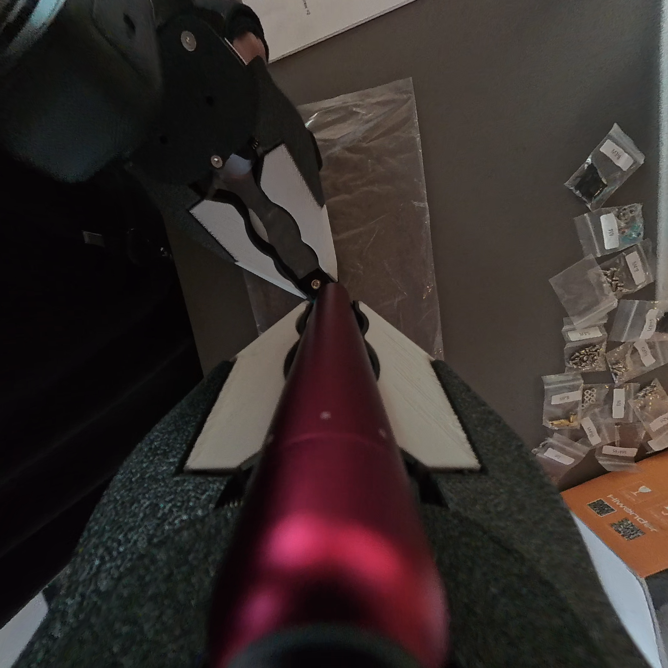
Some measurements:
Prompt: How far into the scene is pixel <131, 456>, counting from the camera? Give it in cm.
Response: Estimated at 6.6cm.

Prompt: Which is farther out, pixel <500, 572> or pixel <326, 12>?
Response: pixel <326, 12>

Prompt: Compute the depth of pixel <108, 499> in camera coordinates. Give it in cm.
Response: Roughly 5.7cm.

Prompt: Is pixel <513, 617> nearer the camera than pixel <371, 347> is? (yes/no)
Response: Yes.

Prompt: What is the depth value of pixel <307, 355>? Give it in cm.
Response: Its depth is about 8.0cm.

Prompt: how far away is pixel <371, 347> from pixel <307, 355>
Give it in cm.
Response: Estimated: 3.0cm.

